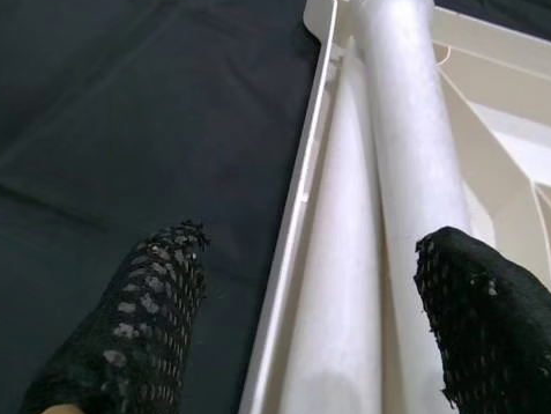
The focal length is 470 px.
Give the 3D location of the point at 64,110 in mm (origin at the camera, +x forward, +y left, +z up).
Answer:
(243, 112, 51)

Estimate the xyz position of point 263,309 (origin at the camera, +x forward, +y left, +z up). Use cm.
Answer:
(19.5, 0.5, -4.3)

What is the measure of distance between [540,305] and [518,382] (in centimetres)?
1.2

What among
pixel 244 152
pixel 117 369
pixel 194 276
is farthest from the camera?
pixel 244 152

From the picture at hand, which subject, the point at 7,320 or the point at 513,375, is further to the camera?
the point at 7,320

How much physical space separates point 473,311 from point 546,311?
0.012 m

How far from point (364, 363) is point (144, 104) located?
7.15 inches

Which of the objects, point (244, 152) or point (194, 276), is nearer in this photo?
point (194, 276)

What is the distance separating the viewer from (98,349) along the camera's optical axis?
6.1 centimetres

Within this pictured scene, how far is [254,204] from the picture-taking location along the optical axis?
9.30 inches

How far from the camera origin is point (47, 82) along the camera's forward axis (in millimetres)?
253

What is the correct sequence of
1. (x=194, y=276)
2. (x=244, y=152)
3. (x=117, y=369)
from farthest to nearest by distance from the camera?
(x=244, y=152)
(x=194, y=276)
(x=117, y=369)

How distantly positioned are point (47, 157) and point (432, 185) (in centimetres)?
17.7

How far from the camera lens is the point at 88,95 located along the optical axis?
0.830 feet

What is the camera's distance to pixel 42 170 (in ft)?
0.718

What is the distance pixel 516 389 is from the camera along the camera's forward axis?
0.208 ft

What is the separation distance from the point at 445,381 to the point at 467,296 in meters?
0.019

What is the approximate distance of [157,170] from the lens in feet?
0.764

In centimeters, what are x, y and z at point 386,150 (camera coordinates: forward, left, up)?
(20.0, -4.7, 2.4)

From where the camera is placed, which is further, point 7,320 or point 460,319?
point 7,320

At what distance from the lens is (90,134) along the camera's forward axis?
0.237 metres

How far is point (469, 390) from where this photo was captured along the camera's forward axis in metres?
0.076

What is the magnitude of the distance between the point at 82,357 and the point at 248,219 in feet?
0.559
